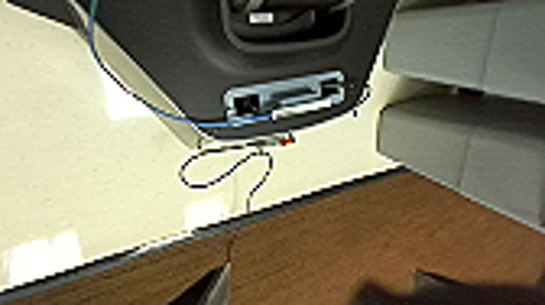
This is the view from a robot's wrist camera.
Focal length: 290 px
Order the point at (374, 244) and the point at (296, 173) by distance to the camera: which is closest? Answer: the point at (296, 173)
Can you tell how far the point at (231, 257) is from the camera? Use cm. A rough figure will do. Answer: 99 centimeters
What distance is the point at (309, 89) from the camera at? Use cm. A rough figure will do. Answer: 49 centimeters
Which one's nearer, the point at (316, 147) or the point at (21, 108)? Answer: the point at (21, 108)
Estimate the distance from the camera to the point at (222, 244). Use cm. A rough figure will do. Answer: 92 centimeters
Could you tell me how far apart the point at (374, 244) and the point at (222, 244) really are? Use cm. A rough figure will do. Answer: 81 centimeters
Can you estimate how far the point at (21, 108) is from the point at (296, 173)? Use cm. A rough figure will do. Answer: 74 centimeters
